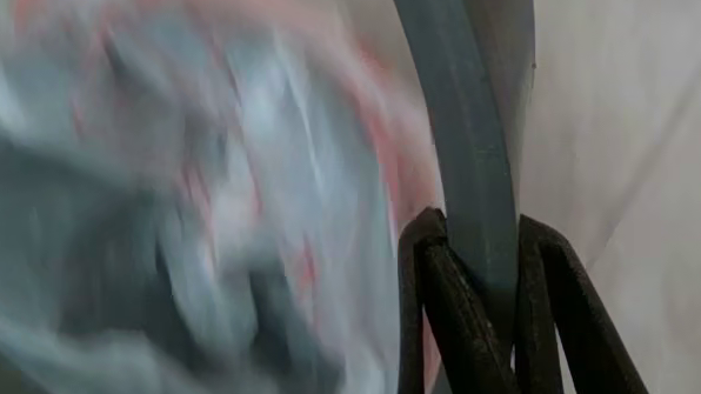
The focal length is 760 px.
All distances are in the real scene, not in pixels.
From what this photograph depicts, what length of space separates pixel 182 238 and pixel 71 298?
0.207 ft

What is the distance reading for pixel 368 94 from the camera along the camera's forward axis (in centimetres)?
31.2

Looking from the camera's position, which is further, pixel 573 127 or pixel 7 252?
pixel 573 127

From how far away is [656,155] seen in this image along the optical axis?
49.2cm

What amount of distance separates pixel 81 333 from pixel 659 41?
39.1 cm

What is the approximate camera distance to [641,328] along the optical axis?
507 millimetres

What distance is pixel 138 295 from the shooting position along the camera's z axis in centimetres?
41.4

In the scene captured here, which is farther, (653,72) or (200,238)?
(653,72)

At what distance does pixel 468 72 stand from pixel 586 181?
0.43 meters

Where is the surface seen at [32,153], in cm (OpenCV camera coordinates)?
(-14.6, -1.9, 37.4)

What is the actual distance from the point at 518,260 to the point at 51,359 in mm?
341

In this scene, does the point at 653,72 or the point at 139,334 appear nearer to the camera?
the point at 139,334

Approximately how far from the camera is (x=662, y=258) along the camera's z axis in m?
0.50

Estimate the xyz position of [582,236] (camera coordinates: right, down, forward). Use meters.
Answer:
(0.164, 0.028, 0.519)

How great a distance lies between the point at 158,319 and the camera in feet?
1.37

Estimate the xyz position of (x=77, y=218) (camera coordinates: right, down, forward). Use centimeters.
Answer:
(-13.4, 1.2, 39.4)

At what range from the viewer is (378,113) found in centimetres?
30.7

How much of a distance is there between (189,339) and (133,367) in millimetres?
32

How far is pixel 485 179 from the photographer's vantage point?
0.365 ft

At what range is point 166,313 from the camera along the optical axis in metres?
0.42
